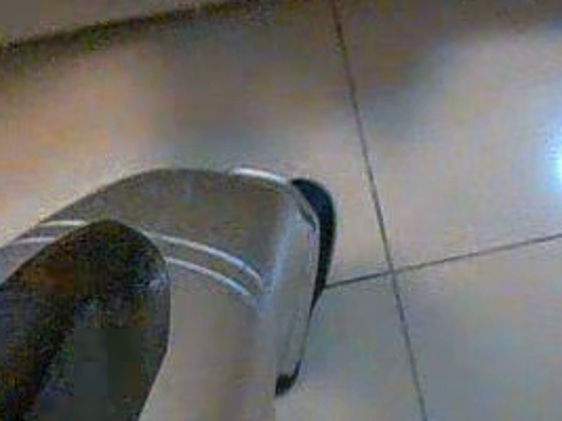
I want to know how far point [219, 266] is from the camera.
Around 8.7 inches.
Tell me how far into the scene point [9, 173] sits, measured from the camera.
Around 28.5 inches.
How far does point [129, 304] lie from the point of view of this shot?
Around 3.6 inches.
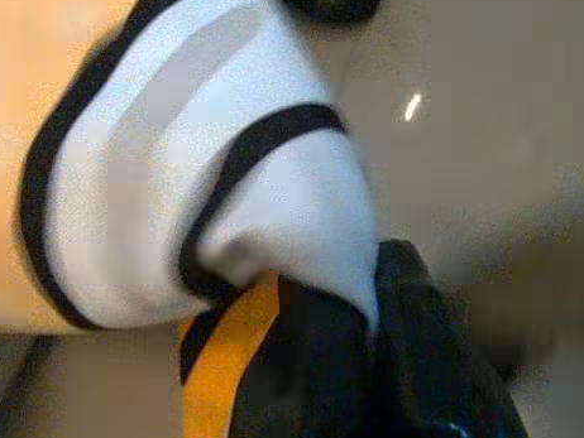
I want to know how far point [381, 298] is from the camera.
Around 2.7 inches.
Tell me how far into the scene the blanket located at [185, 162] sits, measured from the camera.
Around 3.1 inches.
How far does point [44, 158] lie from the point of view of this shot?
Around 3.2 inches.
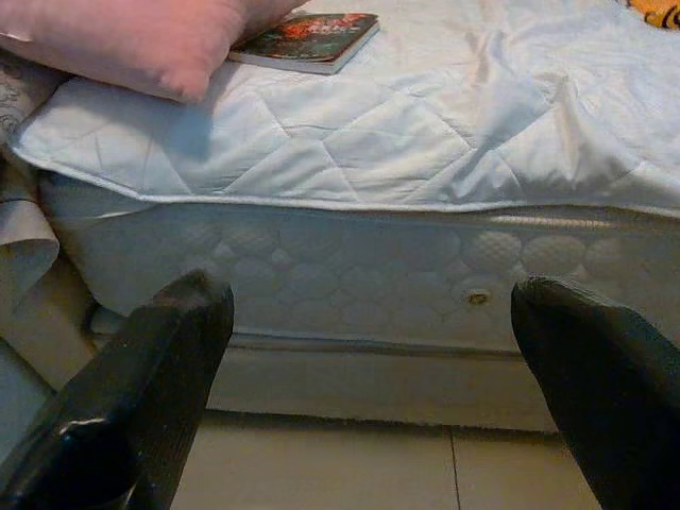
I want to know how far point [625, 111] is from the camera.
Around 19.0 inches.
Tell me how far into the scene point [122, 275] sits, measured from the camera.
Around 22.2 inches.
How far does the pillow located at [128, 41] lie from the point of view of this shot?
Around 16.8 inches.
